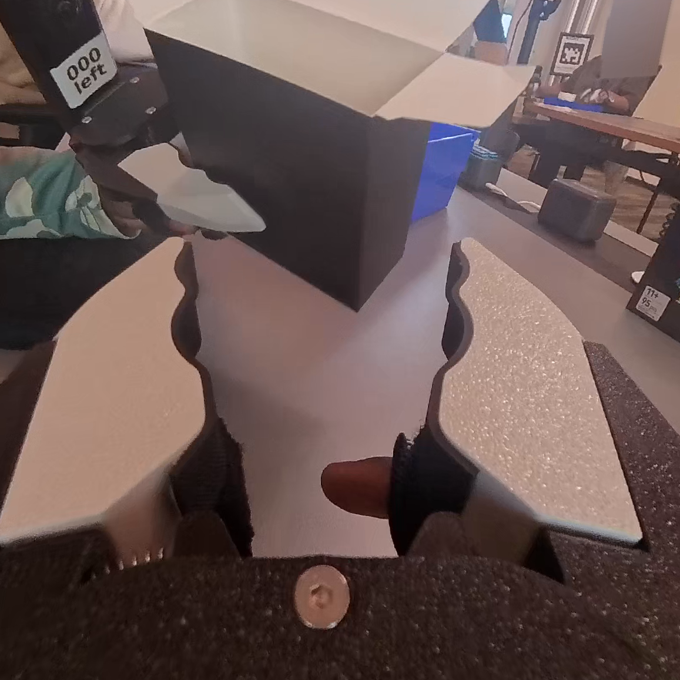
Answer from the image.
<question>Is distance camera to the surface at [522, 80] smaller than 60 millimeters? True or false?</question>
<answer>false</answer>
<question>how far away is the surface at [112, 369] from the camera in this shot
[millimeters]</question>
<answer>about 84 millimeters</answer>
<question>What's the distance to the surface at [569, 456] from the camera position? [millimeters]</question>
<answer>about 74 millimeters</answer>
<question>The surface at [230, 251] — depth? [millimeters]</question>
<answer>about 403 millimeters</answer>
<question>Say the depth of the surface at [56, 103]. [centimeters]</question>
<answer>about 25.2 centimeters</answer>
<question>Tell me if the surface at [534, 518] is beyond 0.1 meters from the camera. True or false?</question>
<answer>false</answer>
